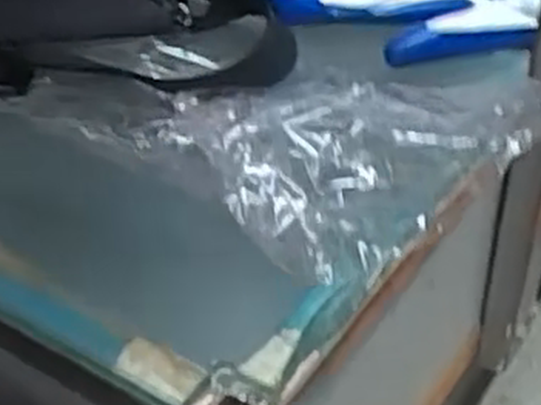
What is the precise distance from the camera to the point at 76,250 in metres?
0.528

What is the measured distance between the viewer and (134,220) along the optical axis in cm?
51.4

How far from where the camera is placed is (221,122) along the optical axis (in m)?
0.453

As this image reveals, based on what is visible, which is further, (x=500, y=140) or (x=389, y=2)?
(x=389, y=2)

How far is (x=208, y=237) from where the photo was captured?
51.3cm

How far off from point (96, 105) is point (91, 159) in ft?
0.093

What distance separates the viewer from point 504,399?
0.671m

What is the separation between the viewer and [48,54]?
0.528 m

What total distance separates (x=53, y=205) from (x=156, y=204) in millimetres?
57

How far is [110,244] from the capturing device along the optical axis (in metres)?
0.525

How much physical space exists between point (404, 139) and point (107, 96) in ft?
0.549

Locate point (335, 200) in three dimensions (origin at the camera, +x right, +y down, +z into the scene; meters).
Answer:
(0.026, -0.001, 0.405)

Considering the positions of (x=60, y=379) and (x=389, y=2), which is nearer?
(x=60, y=379)

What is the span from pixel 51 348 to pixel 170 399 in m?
0.065

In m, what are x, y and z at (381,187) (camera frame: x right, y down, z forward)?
(0.044, -0.006, 0.398)

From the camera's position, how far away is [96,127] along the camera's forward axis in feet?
1.610

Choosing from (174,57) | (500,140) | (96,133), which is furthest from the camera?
(174,57)

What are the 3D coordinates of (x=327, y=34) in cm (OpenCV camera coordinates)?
(3.3, -9.7, 57.5)

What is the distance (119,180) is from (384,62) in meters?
0.159

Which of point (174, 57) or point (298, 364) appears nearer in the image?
point (298, 364)

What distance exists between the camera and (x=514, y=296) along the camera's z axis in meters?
0.603

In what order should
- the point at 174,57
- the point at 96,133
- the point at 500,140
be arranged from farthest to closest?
the point at 174,57, the point at 96,133, the point at 500,140

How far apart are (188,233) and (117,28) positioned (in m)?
0.142
